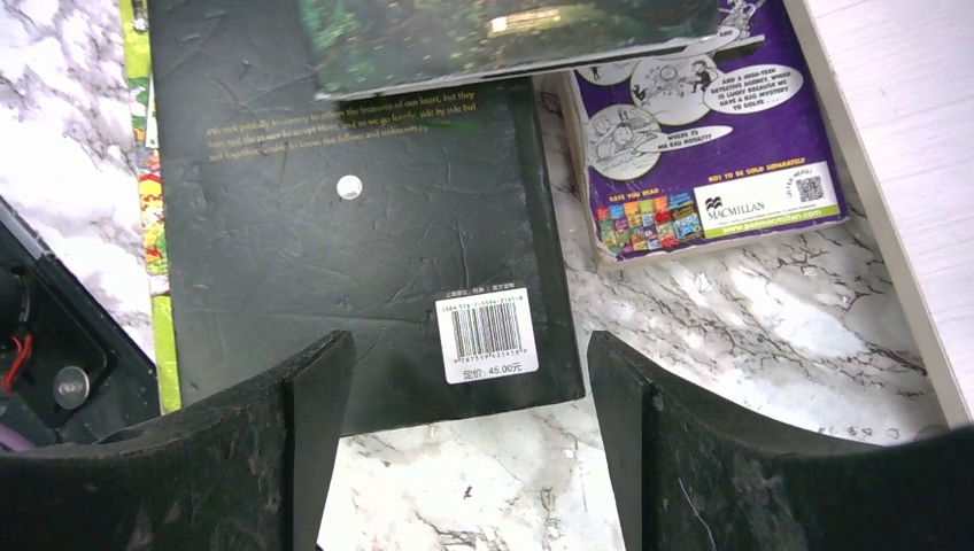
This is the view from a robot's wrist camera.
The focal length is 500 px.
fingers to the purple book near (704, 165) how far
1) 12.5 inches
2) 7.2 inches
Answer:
2
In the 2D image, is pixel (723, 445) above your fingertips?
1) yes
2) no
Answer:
2
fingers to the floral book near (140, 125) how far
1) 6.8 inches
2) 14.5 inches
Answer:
1
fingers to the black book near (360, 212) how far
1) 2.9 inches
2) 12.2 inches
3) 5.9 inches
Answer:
1
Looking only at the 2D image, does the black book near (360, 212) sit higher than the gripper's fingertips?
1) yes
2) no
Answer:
1
